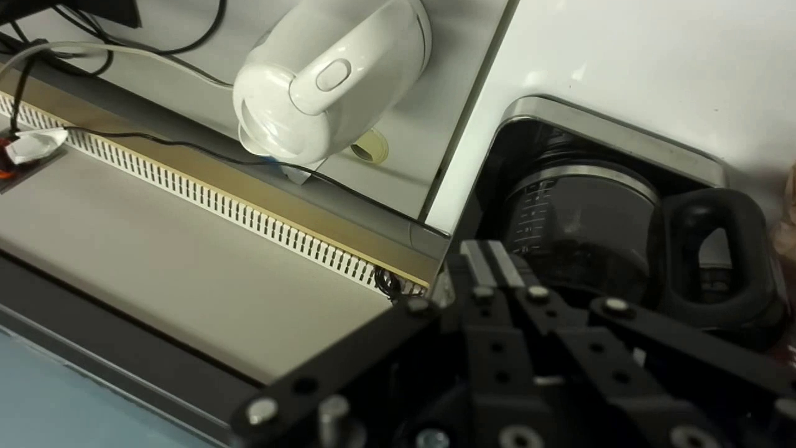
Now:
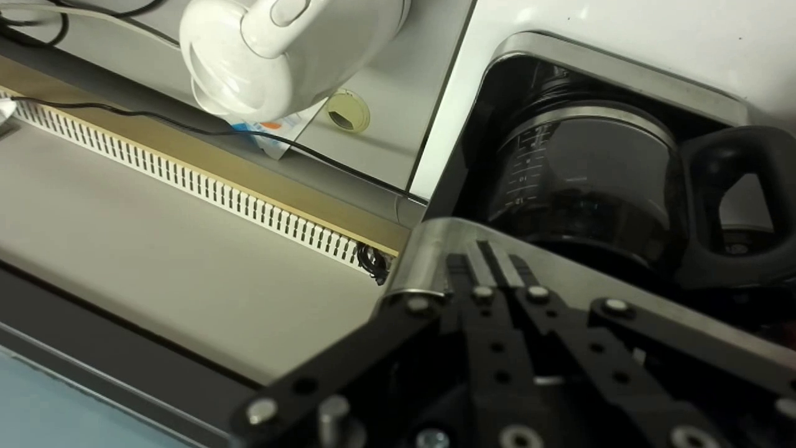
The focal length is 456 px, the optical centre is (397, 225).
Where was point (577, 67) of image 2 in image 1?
[576, 130]
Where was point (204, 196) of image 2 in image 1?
[232, 219]
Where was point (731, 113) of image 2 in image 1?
[708, 174]
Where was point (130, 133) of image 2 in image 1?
[168, 160]
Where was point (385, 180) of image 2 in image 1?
[401, 210]
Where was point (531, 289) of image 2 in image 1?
on the gripper
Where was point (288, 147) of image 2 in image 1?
[311, 174]
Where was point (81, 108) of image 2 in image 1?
[125, 137]
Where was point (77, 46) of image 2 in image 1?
[118, 76]
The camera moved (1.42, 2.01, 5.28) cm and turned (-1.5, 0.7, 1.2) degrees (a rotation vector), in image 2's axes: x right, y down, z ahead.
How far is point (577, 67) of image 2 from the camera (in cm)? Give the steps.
In image 1: (576, 130)
Lens distortion: small
Without the rotation = (576, 130) rotated by (1.5, -0.7, -1.2) degrees = (568, 114)
Shift in y = 114 − 67 = 47 px
Pixels from centre = 114 − 225 = -111 px
Depth = (focal length × move down − pixels from centre × move ahead) ÷ shift = (456 × 2.01 − (-111) × 5.28) ÷ 47 = (916.56 − (-586.08)) ÷ 47 = 1502.64 ÷ 47 = 32.0 cm
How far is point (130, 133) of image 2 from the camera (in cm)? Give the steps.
In image 1: (168, 160)
Lens distortion: small
Without the rotation = (168, 160) rotated by (1.5, -0.7, -1.2) degrees = (159, 152)
Shift in x = 159 − 130 = 29 px
Pixels from centre = 159 − 397 = -238 px
Depth = (focal length × move right − pixels from centre × move ahead) ÷ shift = (456 × 1.42 − (-238) × 5.28) ÷ 29 = (647.52 − (-1256.64)) ÷ 29 = 1904.16 ÷ 29 = 65.7 cm
